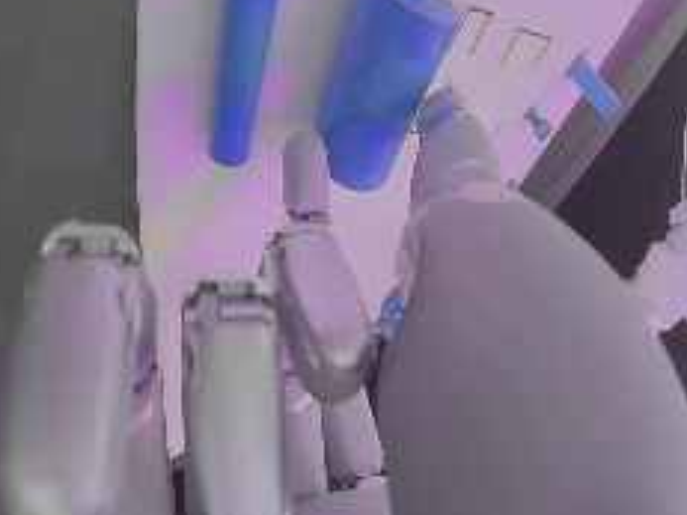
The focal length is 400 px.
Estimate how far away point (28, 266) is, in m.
0.103
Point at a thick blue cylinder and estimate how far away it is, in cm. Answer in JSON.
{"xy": [397, 34], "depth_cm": 10.9}
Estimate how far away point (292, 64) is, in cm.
12.7
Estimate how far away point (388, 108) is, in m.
0.125
